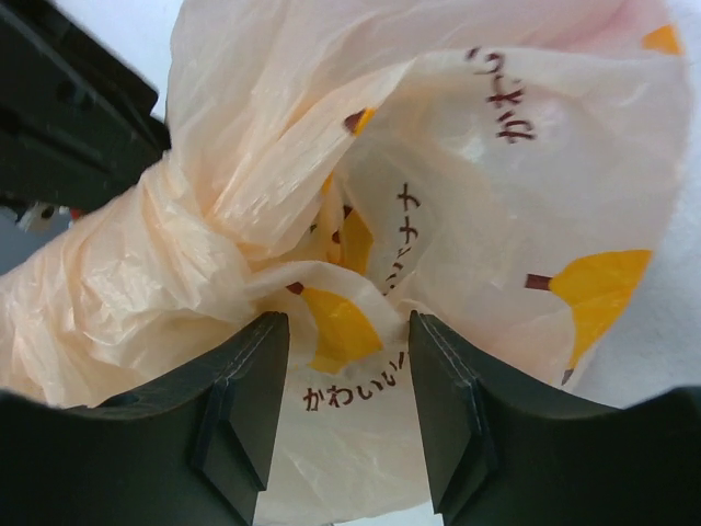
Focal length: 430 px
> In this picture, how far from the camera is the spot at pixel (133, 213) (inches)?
About 5.0 inches
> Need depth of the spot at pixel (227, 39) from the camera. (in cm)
About 13.0 centimeters
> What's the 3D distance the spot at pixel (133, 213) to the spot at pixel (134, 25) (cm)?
About 42.5 centimeters
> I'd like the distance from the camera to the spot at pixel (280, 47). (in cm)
About 12.9 centimeters
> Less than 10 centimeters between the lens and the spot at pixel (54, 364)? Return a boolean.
False
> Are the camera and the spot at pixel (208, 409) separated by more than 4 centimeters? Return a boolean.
True
